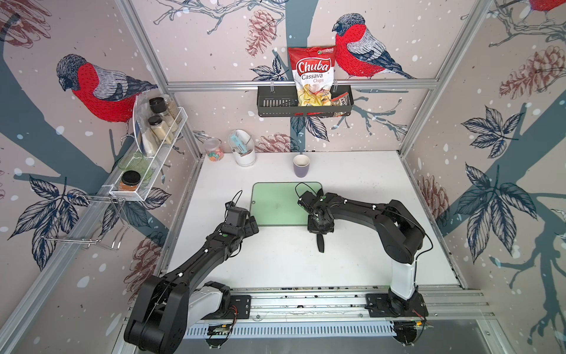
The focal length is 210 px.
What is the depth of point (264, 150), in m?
1.265
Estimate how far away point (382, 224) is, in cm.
49.4
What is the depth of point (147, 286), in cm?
42.3
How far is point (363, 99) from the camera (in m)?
1.058
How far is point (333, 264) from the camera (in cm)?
85.2
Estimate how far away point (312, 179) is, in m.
1.114
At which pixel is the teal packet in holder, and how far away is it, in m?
(241, 146), 1.061 m
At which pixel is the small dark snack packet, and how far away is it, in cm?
(344, 99), 87.6 cm
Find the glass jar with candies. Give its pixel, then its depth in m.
(214, 148), 1.148 m
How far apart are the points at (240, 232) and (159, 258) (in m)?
0.446
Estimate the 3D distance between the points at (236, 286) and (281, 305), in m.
0.177
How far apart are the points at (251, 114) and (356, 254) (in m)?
0.814
